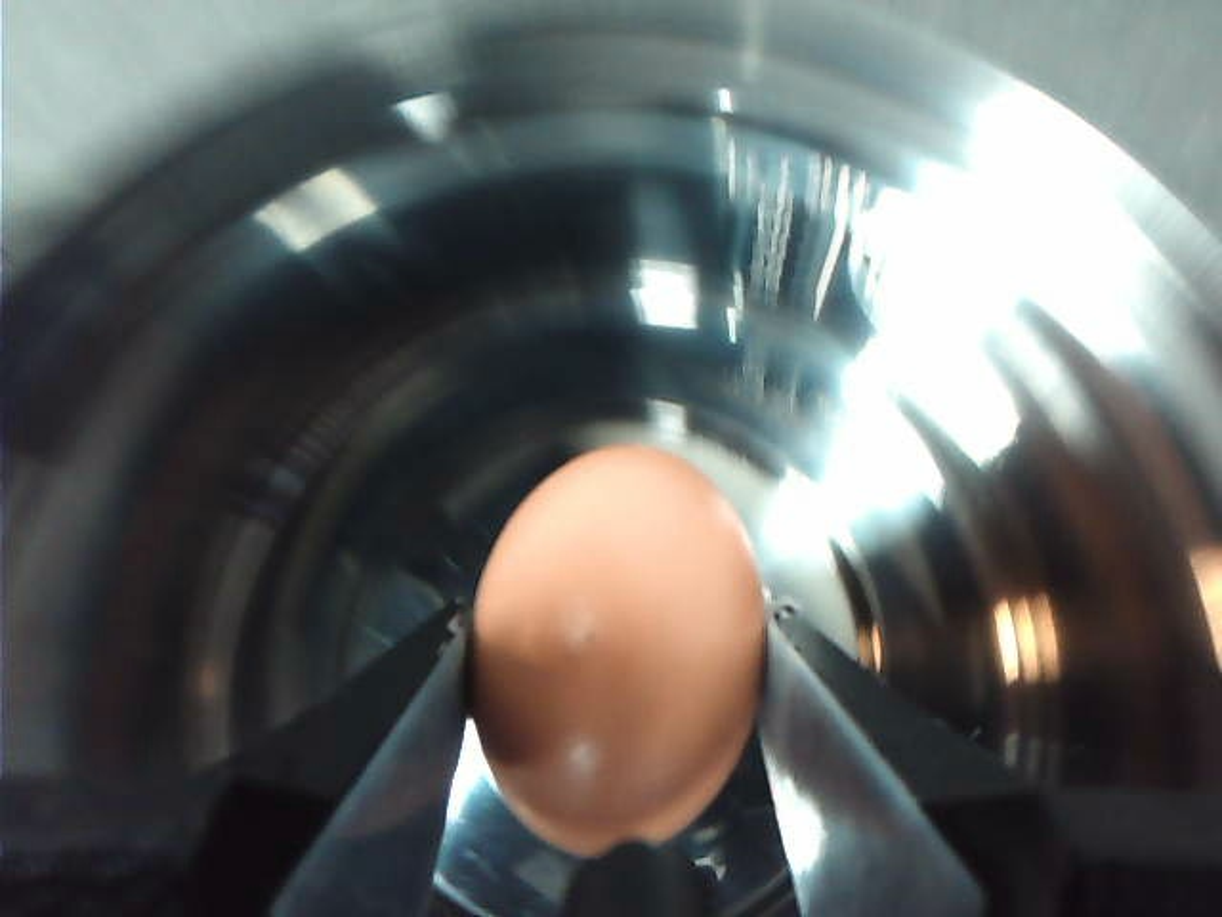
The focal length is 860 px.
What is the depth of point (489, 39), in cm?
16.4
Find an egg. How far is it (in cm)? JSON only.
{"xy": [617, 648], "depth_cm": 10.4}
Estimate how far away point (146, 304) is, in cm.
16.2
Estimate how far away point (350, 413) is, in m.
0.196
